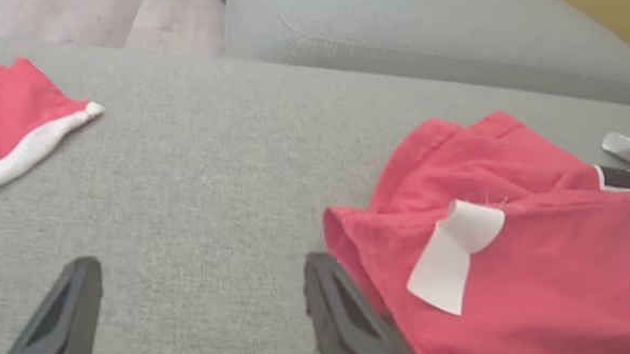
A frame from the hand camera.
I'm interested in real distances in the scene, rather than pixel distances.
The estimated distance from the point at (61,230) to the point at (403,64) is 0.543 meters.
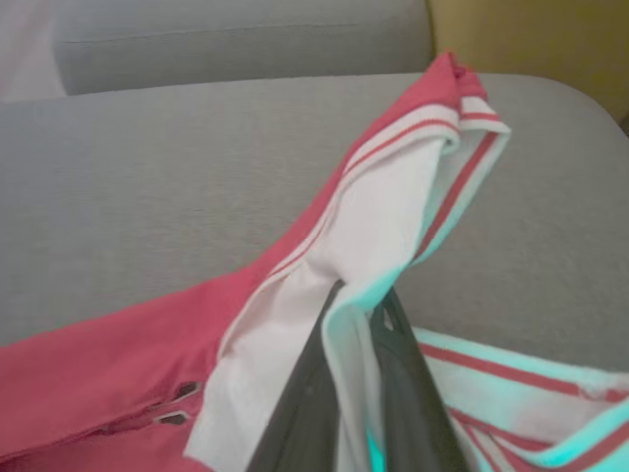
The estimated distance from the point at (142,315) to the point at (551,60) is 0.520 meters.
